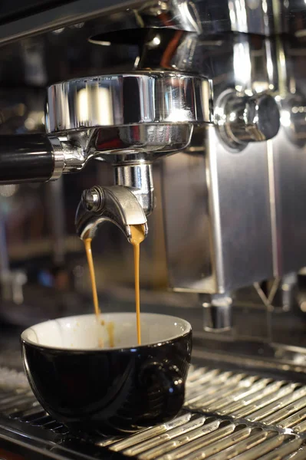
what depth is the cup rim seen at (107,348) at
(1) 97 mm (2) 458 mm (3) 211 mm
2
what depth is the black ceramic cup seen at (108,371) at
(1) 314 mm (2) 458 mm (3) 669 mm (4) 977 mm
2
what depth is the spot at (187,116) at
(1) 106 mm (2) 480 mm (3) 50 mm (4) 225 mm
2
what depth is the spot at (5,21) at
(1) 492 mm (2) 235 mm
1
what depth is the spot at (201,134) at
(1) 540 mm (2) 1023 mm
1
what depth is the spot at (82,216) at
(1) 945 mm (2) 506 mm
2
